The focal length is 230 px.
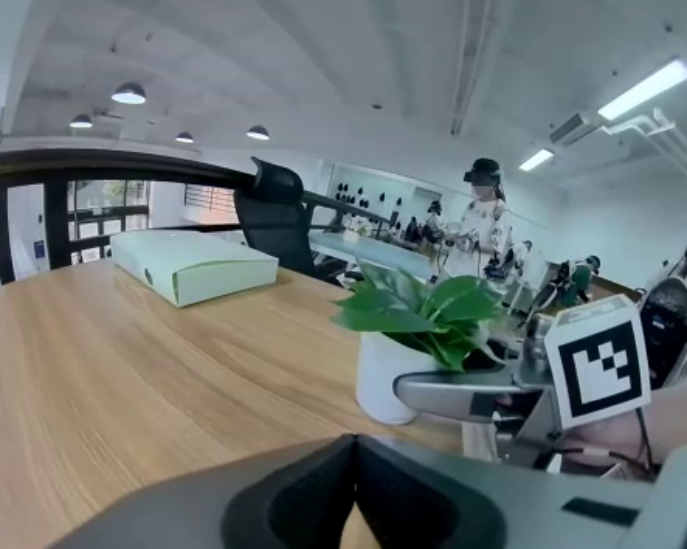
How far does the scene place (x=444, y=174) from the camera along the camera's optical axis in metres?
4.714

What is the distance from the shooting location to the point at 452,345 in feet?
0.547

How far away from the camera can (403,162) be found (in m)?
4.971

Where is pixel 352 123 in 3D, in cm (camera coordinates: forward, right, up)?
(508.1, 19.9, 350.4)

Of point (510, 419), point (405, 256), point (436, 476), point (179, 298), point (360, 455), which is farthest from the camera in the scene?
point (405, 256)

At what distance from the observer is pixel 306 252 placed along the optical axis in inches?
46.73

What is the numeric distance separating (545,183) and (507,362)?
231.16 inches

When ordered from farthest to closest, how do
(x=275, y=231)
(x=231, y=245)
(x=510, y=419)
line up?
(x=275, y=231)
(x=231, y=245)
(x=510, y=419)

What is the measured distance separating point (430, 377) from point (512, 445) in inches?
3.50

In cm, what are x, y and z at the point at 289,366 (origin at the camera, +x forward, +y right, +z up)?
(25.7, -6.5, -10.8)

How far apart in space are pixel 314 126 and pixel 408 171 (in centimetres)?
250.4

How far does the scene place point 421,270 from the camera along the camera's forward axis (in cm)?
132.1

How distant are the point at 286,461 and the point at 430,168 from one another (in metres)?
5.631

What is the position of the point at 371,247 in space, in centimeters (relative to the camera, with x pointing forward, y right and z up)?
(158.8, 18.8, 18.7)

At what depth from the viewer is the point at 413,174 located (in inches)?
195.41

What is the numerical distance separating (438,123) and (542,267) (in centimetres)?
374.7

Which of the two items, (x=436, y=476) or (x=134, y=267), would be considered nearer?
(x=436, y=476)

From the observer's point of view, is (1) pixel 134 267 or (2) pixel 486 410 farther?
(1) pixel 134 267

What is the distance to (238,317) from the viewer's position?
33.7 centimetres

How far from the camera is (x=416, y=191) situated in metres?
5.187

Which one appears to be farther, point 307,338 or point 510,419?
point 307,338

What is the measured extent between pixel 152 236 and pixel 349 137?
5.709 meters

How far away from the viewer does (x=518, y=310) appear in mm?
4199
